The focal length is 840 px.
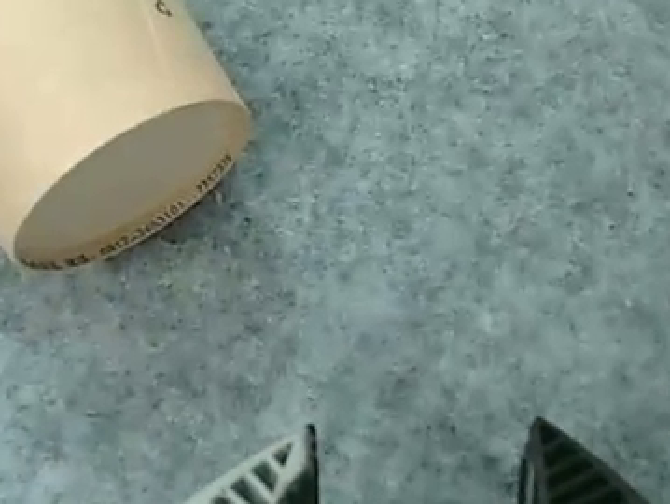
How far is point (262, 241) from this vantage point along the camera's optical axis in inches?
7.60

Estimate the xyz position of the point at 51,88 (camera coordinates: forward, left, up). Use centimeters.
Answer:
(14.1, 4.5, 2.6)

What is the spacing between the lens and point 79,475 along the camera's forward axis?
0.181 metres

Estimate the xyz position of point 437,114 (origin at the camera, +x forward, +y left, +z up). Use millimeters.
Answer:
(197, -24, 32)

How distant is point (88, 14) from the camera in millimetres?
144

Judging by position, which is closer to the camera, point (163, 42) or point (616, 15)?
point (163, 42)

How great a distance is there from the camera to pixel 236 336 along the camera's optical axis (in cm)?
18.7

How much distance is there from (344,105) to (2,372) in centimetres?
9.6

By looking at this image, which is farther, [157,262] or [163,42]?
[157,262]

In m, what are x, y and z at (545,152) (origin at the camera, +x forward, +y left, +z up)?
(0.190, -0.048, 0.023)

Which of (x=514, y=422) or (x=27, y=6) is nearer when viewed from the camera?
(x=27, y=6)

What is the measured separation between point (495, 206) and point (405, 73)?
0.039 m

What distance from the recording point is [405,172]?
194mm

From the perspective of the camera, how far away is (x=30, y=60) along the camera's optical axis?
141mm

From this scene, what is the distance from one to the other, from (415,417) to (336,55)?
0.286 ft

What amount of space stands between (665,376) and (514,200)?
0.051 m

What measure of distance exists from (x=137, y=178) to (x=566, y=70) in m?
0.100

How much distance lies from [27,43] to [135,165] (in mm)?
26

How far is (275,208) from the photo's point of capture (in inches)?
7.68

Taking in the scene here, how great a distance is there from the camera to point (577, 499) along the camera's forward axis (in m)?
0.105

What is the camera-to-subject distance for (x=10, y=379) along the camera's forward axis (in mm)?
188
